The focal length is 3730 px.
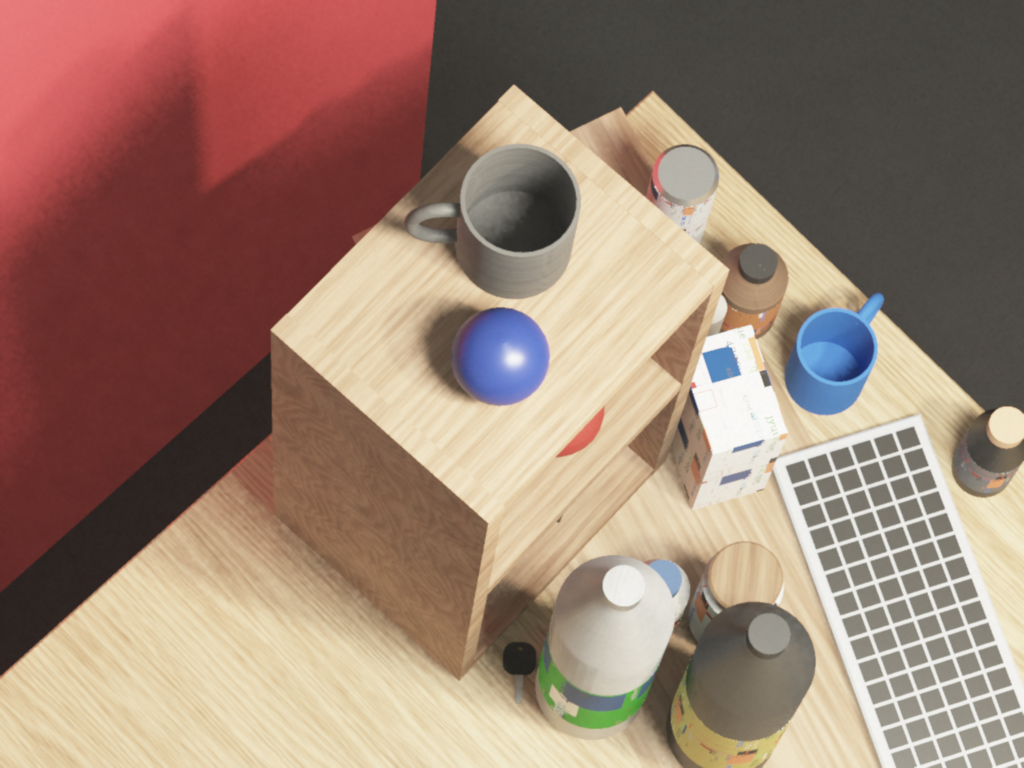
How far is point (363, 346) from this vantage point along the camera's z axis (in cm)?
253.8

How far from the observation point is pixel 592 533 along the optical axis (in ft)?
9.744

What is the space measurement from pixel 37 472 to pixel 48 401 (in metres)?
0.168

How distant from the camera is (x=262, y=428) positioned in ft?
12.724

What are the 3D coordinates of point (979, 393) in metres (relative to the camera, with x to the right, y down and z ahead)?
(0.493, 0.010, 3.934)

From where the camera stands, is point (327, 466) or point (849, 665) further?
point (849, 665)

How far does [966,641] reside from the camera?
295.9 cm

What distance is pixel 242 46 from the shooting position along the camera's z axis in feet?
10.118

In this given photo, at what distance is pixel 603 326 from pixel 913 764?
0.564m

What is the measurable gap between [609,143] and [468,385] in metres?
0.643

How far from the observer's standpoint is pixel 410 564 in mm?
2762

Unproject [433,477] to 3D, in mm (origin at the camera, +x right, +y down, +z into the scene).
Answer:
(-53, 63, 2519)

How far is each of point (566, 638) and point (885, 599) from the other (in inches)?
14.17

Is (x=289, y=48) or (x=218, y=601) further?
(x=289, y=48)

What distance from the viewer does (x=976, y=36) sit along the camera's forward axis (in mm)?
4060

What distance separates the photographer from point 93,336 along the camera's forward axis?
338.3 centimetres

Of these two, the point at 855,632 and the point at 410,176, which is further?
the point at 410,176
